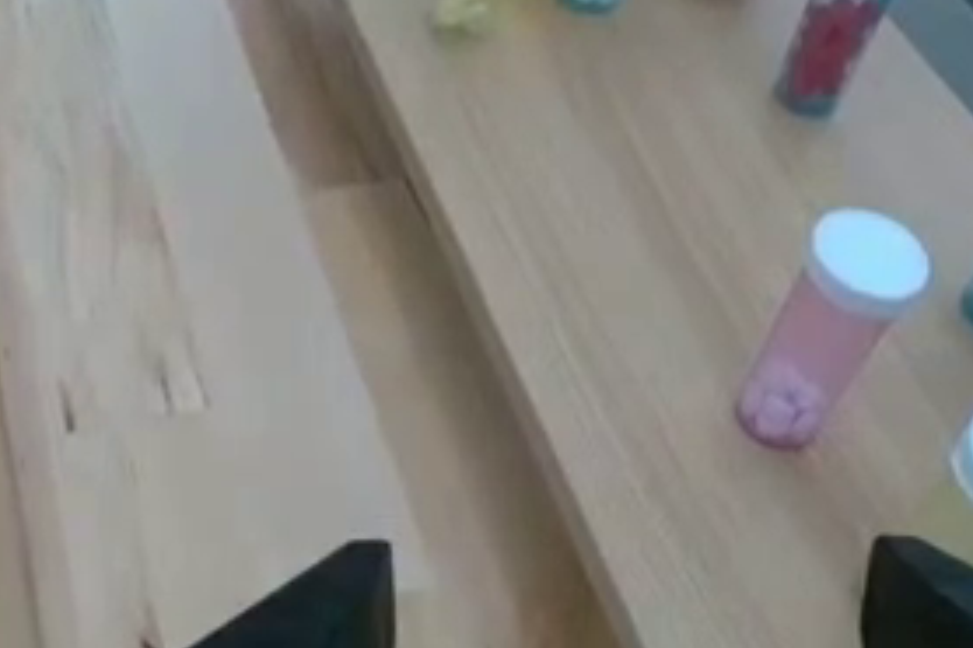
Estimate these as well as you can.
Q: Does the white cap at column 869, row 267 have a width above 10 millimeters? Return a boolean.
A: true
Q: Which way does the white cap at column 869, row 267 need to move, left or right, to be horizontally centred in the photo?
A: left
